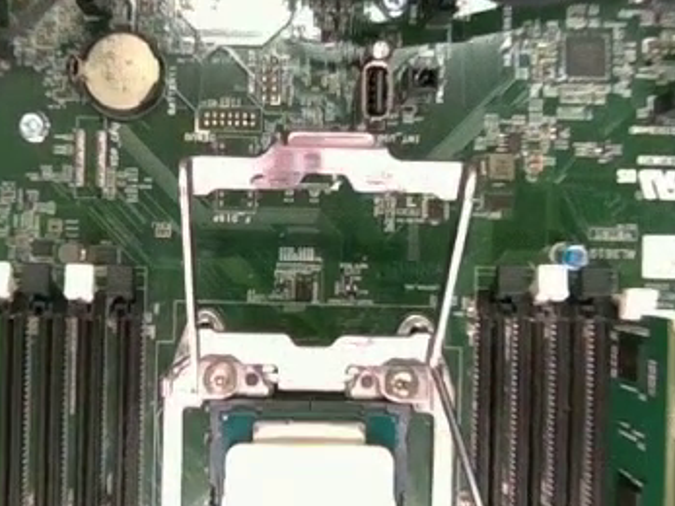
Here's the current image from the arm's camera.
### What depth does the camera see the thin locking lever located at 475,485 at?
205mm

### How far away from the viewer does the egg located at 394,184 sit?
There isn't an egg in this view.

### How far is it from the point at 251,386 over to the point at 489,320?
63mm

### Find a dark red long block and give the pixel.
I don't see the dark red long block anywhere in the frame.

